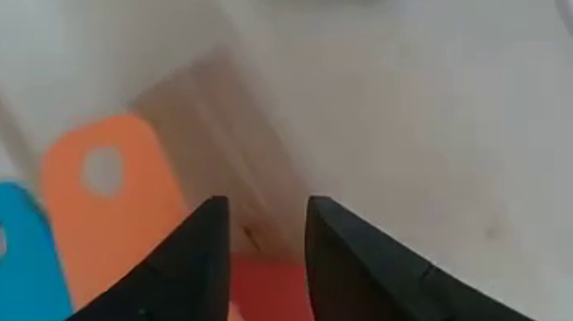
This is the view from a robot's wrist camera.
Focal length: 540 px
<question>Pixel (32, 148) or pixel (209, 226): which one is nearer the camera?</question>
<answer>pixel (209, 226)</answer>
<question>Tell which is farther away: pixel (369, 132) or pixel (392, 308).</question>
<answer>pixel (369, 132)</answer>
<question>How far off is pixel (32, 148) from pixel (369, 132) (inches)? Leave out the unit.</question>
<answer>4.3</answer>
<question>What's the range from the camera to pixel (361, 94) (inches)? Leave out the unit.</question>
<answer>6.6</answer>
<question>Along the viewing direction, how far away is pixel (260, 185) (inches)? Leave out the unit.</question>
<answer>6.9</answer>
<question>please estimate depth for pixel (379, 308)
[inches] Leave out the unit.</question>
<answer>2.9</answer>
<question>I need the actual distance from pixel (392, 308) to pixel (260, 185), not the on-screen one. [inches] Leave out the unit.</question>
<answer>4.3</answer>
